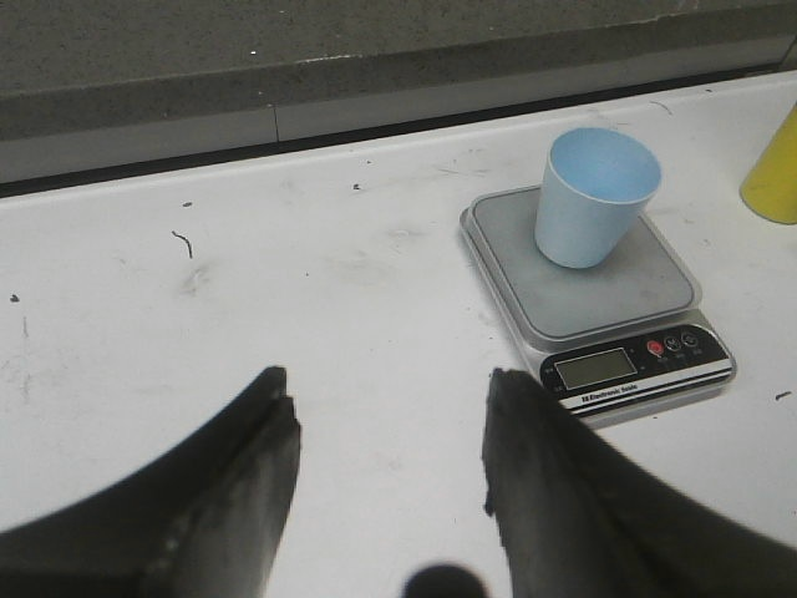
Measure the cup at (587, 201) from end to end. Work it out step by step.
Physical span ≈ 10.0 cm
Edge pixels: (557, 263), (621, 134)
Apparent span = √((621 - 557)² + (263 - 134)²) = 144 px
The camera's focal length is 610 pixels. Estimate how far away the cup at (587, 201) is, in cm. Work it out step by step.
Depth = focal length · physical span / apparent span = 610 · 10.0 / 144 = 42.4 cm
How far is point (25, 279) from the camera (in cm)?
46.4
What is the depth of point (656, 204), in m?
0.561
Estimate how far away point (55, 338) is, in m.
0.435
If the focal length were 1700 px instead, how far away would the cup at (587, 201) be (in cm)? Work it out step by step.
Depth = focal length · physical span / apparent span = 1700 · 10.0 / 144 = 118.1 cm
